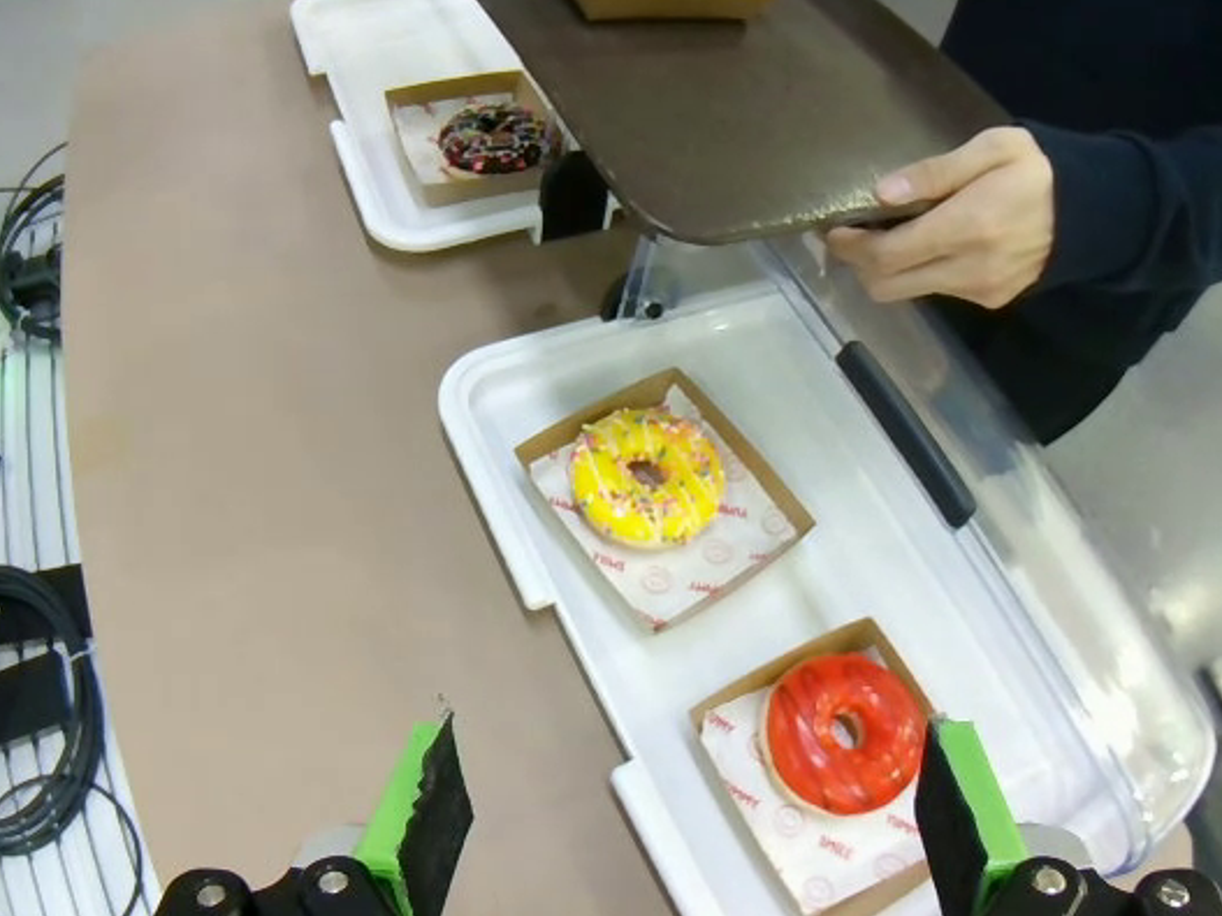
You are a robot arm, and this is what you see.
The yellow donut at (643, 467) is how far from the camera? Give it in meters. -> roughly 0.508 m
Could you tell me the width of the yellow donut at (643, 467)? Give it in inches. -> roughly 3.7 in
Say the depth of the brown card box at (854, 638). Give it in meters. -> roughly 0.481 m
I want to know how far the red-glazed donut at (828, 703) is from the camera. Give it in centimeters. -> roughly 45.0 cm
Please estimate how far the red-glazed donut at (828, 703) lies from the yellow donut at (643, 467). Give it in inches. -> roughly 7.0 in
